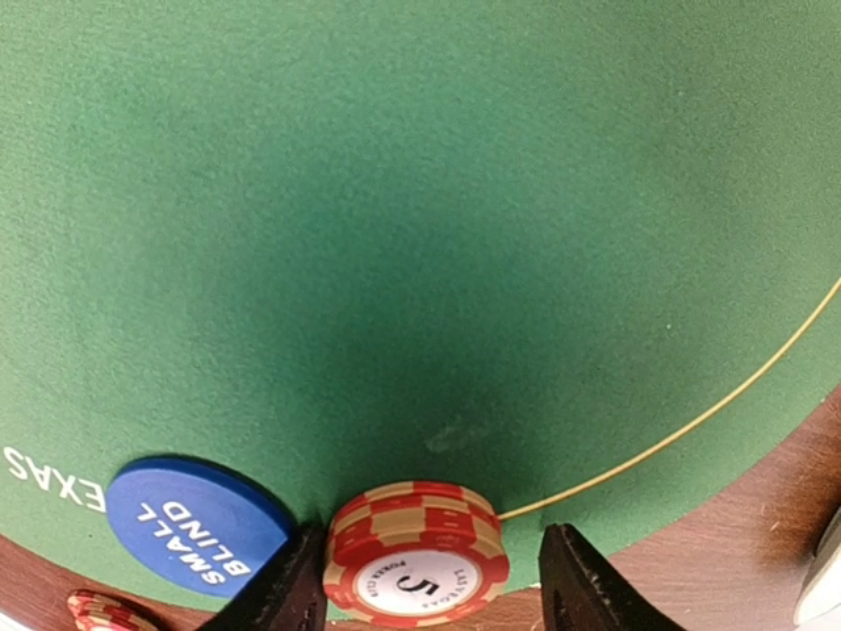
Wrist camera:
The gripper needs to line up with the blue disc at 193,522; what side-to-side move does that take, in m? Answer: left: 0.053
